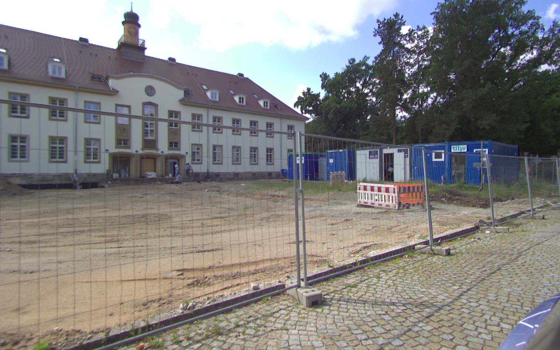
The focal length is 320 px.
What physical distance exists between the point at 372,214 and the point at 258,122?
3540 centimetres

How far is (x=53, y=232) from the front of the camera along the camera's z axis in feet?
32.2

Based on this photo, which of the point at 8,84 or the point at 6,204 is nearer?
the point at 6,204

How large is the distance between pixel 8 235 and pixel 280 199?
14017 mm

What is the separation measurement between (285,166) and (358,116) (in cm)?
2433

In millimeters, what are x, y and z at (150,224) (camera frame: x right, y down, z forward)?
(-4573, 1688, 11255)

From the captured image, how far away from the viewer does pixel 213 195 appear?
74.6ft

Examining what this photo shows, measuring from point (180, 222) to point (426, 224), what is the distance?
8.46 meters

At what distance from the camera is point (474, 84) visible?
1451 inches

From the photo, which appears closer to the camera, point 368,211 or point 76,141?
point 368,211

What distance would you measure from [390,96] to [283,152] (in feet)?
56.7

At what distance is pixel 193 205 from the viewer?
54.8 feet

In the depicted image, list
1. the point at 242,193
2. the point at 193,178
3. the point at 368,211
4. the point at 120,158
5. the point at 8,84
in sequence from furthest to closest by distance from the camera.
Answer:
the point at 193,178 → the point at 120,158 → the point at 8,84 → the point at 242,193 → the point at 368,211

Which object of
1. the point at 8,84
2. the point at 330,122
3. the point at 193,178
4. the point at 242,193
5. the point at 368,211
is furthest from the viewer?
the point at 330,122

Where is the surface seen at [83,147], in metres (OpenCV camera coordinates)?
(-20.08, -2.70, 32.16)

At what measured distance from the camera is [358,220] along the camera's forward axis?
11706 millimetres

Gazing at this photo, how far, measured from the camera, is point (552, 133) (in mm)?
44668

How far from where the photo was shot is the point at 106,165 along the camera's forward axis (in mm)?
33538

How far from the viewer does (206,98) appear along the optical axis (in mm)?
41948

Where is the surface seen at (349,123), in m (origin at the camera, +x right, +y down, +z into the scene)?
(15.51, -11.11, 71.14)

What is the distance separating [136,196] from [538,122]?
55.3 m

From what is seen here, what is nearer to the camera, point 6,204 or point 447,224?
point 447,224

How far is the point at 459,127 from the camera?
142ft
